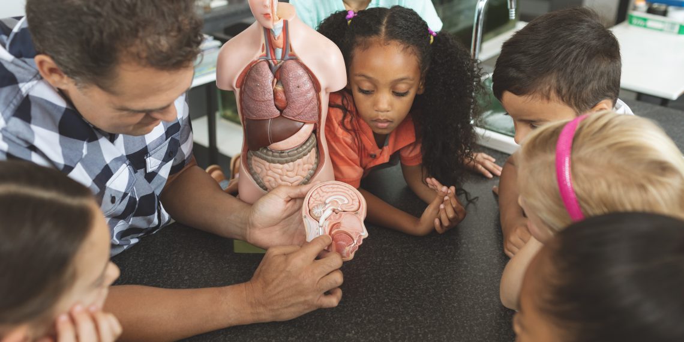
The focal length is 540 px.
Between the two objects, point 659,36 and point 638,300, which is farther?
point 659,36

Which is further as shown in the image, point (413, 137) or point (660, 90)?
point (660, 90)

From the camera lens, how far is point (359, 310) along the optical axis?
3.07ft

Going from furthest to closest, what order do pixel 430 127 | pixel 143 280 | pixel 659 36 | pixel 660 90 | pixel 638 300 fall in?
pixel 659 36 > pixel 660 90 > pixel 430 127 > pixel 143 280 > pixel 638 300

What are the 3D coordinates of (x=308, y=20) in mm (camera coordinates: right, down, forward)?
(-91, -401, 1452)

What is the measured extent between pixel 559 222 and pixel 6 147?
0.83m

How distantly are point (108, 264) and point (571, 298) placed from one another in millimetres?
550

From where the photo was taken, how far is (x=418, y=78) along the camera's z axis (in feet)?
3.71

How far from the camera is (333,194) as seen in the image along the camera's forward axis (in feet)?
3.26

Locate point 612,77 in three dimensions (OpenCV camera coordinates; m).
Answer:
(0.56, -0.19, 1.11)

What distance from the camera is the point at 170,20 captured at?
31.3 inches

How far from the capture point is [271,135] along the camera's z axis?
951mm

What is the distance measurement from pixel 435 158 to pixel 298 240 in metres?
0.39

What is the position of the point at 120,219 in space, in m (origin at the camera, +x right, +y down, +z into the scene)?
(-0.44, 0.10, 1.07)

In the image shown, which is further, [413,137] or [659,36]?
[659,36]

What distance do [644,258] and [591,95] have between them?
2.26 ft

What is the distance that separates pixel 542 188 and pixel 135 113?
642 mm

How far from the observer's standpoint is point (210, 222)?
112 centimetres

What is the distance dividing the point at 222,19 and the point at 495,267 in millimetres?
2170

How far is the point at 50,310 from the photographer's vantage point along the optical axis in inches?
24.1

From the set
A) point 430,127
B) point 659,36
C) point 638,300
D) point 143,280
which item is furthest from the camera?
point 659,36

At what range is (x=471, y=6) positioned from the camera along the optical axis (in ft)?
7.31

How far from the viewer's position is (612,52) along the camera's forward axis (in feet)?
3.67
